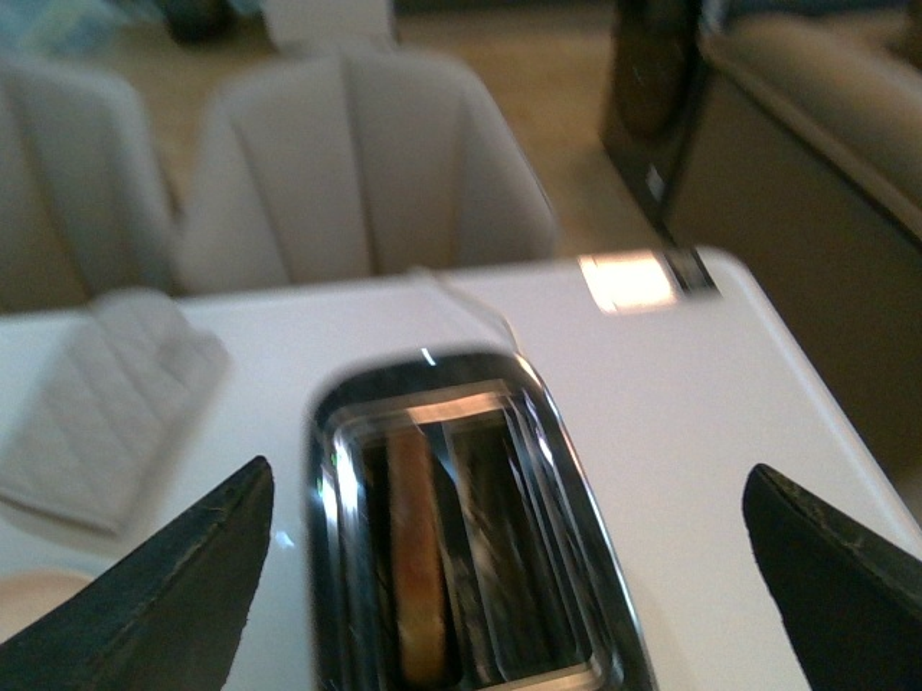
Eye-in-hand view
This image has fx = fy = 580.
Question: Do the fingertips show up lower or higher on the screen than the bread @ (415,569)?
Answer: higher

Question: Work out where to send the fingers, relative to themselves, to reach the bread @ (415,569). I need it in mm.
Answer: left 30 mm, then down 154 mm, then forward 107 mm

